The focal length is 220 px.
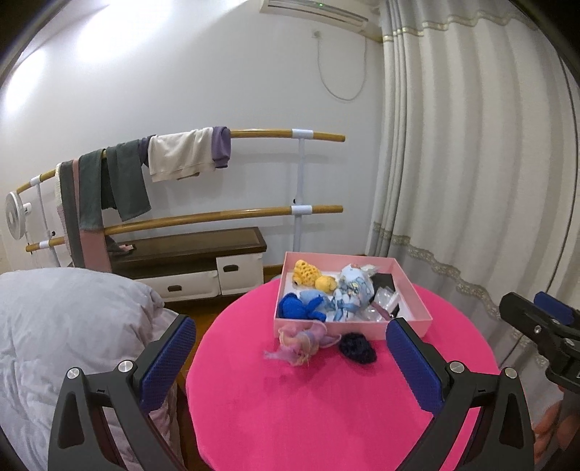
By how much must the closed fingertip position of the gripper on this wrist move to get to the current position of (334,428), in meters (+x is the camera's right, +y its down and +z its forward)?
(0.058, 0.187, 0.090)

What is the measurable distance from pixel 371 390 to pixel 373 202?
1.881m

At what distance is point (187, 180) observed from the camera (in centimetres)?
140.4

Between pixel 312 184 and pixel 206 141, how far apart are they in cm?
88.8

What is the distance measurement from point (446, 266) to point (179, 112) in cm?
196.9

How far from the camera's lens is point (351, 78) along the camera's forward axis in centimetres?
134.8

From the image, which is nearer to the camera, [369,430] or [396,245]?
[369,430]

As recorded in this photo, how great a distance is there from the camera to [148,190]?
1.338 meters

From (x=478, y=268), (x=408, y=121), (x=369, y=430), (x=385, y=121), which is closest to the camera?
(x=369, y=430)

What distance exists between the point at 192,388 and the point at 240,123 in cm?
151.4

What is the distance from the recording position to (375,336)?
361mm

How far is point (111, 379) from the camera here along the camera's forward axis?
0.050 m

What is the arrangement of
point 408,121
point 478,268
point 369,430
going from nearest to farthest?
1. point 369,430
2. point 478,268
3. point 408,121

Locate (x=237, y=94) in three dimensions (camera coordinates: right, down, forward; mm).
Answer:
(-336, -1048, 1228)

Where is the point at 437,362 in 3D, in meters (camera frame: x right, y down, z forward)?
(0.056, 0.041, 0.065)

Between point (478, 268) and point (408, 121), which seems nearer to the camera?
point (478, 268)

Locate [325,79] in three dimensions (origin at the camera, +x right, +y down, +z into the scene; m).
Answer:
(0.273, -1.270, 1.317)

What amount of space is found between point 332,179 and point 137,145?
1395 millimetres

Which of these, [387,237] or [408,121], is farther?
[387,237]

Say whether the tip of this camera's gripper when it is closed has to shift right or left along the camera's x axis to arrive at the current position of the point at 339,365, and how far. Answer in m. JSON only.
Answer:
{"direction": "right", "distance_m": 0.078}

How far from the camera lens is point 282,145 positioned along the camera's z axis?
1.478 metres

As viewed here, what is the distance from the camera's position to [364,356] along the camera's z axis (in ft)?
1.003

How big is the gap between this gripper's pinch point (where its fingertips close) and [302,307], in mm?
250

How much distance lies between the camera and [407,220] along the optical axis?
147.5 centimetres

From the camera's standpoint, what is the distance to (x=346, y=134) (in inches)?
61.66

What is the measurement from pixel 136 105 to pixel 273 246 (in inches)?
59.47

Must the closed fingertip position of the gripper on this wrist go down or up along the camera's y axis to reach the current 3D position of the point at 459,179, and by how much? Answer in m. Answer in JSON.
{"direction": "up", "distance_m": 0.438}
